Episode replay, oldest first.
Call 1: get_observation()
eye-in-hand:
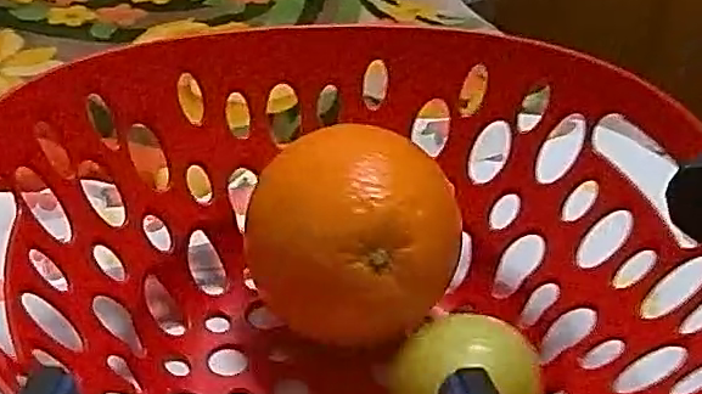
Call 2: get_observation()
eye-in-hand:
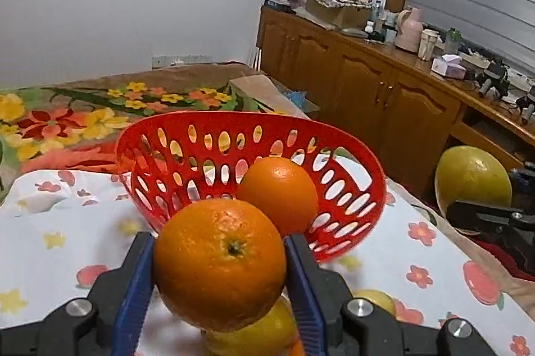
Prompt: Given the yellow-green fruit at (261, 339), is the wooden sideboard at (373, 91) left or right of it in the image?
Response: right

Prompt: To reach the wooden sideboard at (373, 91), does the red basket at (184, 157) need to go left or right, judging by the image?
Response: right

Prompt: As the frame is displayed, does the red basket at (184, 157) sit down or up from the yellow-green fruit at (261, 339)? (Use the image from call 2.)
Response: up

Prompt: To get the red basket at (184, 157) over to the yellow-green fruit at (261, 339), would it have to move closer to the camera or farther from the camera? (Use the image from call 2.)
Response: closer

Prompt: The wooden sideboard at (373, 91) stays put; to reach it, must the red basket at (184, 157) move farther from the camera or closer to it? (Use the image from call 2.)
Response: farther

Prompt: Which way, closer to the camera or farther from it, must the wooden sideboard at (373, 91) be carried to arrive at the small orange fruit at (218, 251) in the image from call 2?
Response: closer

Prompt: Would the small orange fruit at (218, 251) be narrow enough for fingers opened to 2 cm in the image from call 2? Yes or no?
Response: no

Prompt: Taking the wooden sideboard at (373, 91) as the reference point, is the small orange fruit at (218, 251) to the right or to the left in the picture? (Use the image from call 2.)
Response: left

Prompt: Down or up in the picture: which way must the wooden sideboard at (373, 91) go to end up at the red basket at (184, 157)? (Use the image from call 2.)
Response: down

